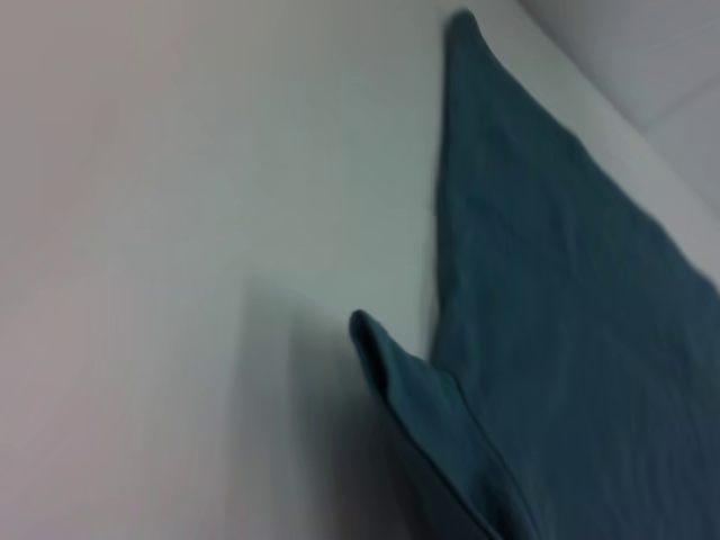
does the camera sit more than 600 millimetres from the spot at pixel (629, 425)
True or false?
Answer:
False.
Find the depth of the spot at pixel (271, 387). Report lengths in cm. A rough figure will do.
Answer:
23 centimetres.
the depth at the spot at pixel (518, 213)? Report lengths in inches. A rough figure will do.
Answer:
18 inches.
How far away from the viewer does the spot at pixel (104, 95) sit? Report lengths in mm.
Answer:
244 millimetres.
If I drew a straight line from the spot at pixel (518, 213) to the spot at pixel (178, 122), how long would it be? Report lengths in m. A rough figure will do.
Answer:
0.27 metres.
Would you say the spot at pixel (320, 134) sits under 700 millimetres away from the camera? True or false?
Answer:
True.
